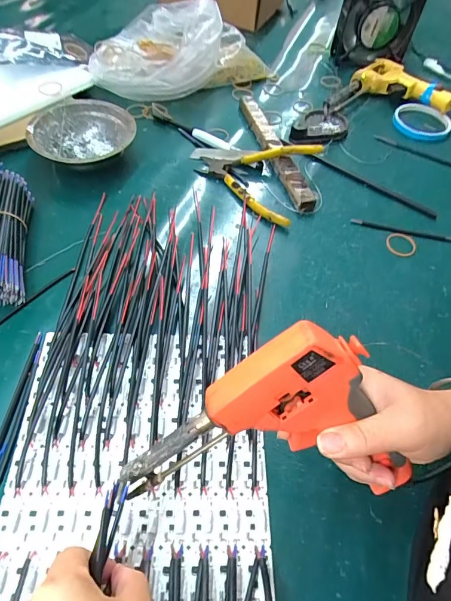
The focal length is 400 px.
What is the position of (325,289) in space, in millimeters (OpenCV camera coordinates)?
(107, -12, 429)

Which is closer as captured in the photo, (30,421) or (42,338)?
(30,421)

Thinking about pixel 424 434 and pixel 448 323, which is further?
pixel 448 323

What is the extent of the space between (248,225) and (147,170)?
0.149 m

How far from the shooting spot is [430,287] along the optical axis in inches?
17.30

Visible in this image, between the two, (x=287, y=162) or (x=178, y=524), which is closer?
(x=178, y=524)

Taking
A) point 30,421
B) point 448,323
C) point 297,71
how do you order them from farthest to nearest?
point 297,71 → point 448,323 → point 30,421

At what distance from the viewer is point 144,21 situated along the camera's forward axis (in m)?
0.563

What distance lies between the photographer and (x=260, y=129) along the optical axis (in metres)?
0.556

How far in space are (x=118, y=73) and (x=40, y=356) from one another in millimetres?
395

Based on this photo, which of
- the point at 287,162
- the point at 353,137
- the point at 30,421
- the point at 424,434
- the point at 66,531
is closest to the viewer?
the point at 424,434

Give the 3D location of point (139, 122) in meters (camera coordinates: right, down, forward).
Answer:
(-0.120, -0.249, 0.558)

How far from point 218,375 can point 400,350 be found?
7.06 inches

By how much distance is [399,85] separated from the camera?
0.641 metres

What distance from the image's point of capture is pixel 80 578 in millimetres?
205

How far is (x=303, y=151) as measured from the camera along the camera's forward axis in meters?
0.520

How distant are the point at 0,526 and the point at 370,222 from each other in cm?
47.2

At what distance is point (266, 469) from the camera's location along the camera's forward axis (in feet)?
1.040

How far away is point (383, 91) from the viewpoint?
654 mm

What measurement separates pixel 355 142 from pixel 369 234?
18.2cm

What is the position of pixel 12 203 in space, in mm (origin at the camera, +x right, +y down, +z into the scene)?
(-226, -103, 420)

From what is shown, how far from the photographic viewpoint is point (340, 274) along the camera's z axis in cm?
44.1

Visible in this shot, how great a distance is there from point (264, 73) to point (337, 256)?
1.186 ft
